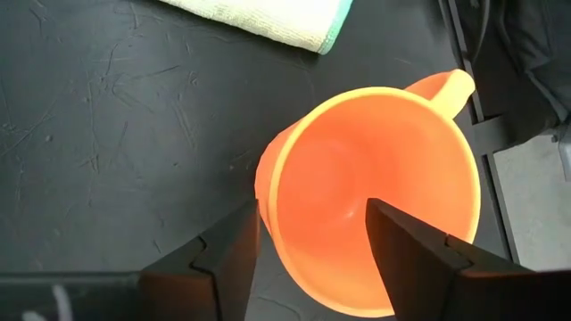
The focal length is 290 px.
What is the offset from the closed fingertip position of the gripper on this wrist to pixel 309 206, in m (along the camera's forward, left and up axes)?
(0.083, -0.004, -0.010)

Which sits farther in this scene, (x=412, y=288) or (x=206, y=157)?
(x=206, y=157)

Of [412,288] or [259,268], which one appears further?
[259,268]

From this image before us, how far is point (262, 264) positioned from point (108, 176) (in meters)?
0.11

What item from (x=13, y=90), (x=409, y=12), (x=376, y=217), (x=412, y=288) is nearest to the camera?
(x=412, y=288)

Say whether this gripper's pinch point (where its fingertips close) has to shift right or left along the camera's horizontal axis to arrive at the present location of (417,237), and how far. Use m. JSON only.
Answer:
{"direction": "right", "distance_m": 0.023}

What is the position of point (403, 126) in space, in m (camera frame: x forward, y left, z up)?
(0.137, -0.055, 0.018)

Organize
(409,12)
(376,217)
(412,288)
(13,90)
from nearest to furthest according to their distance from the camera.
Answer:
(412,288)
(376,217)
(13,90)
(409,12)

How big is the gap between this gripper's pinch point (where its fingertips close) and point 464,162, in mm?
70

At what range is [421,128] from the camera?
13.1 centimetres

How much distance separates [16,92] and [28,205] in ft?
0.21

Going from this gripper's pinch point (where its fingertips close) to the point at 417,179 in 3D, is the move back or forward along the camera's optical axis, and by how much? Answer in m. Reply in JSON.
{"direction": "forward", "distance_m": 0.040}

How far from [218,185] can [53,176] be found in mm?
94

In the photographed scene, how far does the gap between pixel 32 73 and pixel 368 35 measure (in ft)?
0.71

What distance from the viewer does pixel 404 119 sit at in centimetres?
13.2

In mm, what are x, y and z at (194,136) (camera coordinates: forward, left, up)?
(185, 60, 17)

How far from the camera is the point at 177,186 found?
0.18m

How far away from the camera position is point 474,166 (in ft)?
0.40

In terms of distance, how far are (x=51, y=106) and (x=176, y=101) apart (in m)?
0.07

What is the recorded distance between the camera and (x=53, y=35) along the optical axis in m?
0.17

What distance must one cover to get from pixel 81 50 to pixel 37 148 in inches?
2.46

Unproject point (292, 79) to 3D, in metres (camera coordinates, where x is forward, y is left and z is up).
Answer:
(0.200, -0.003, 0.058)

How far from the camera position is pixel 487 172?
0.780ft

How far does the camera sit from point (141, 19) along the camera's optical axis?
17.7 centimetres

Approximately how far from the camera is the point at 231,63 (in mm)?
190

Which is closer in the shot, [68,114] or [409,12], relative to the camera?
[68,114]

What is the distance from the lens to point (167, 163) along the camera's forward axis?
0.593 feet
